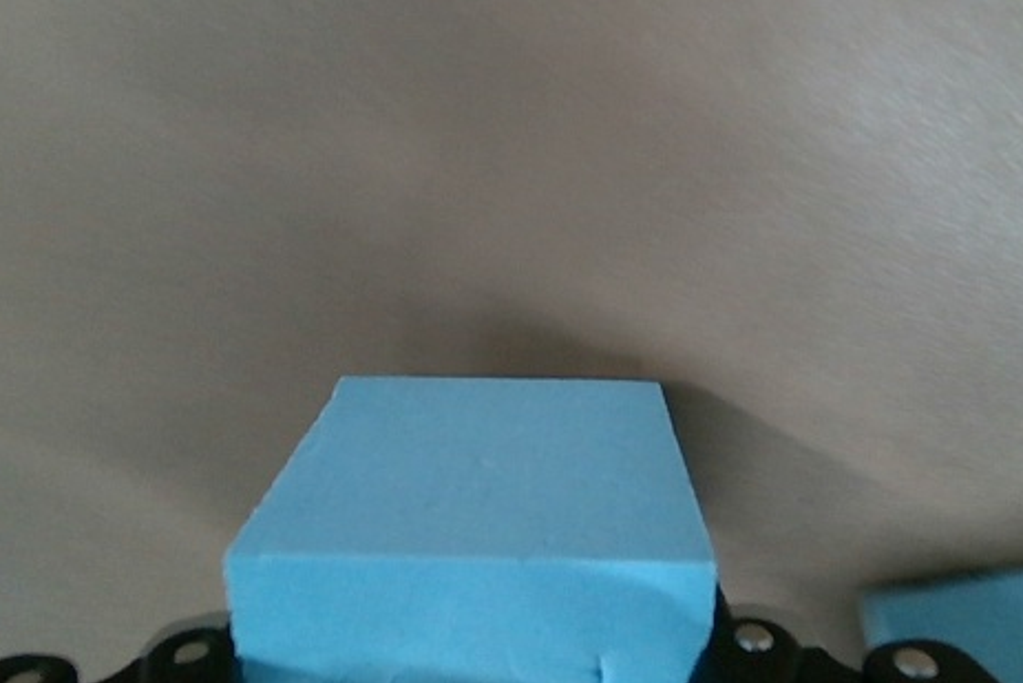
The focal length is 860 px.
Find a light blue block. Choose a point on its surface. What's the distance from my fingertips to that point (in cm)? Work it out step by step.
Where the fingertips would meet: pixel (495, 555), depth ~ 16.4 cm
Light blue block: pixel (473, 573), depth ~ 10.6 cm
Forward = object depth - fingertip depth = 10.6 - 16.4 = -5.8 cm
Right of the fingertips ~ 0.1 cm
Down from the fingertips ~ -1.9 cm
Total distance = sqrt(forward**2 + right**2 + down**2) = sqrt((-5.8)**2 + 0.1**2 + (-1.9)**2) = 6.1 cm
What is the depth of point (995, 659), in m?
0.14
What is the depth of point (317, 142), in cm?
16.8
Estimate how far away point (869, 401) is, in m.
0.16
